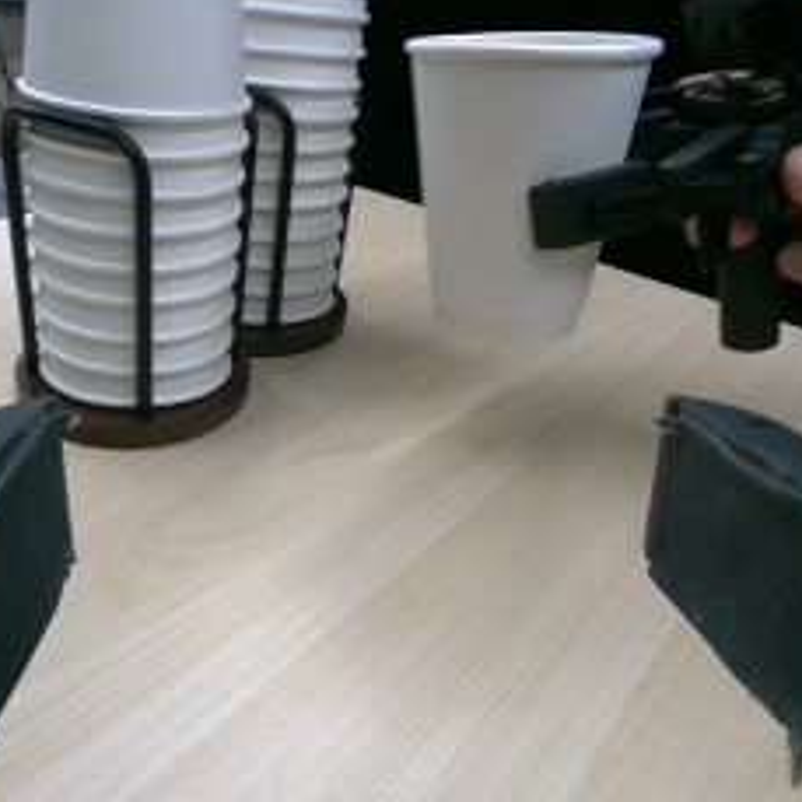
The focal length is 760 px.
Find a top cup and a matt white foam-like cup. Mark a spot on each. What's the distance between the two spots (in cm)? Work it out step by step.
Top cup: pixel (134, 43), depth ~ 25.2 cm
Matt white foam-like cup: pixel (527, 92), depth ~ 25.2 cm
Difference in the image plane ~ 13.1 cm
Depth difference = 25.2 - 25.2 = 0.0 cm
Distance = sqrt(difference in the image plane**2 + depth difference**2) = sqrt(13.1**2 + 0.0**2) = 13.1 cm
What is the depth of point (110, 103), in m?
0.259
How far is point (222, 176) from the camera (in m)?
0.288
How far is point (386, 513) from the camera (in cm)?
29.2
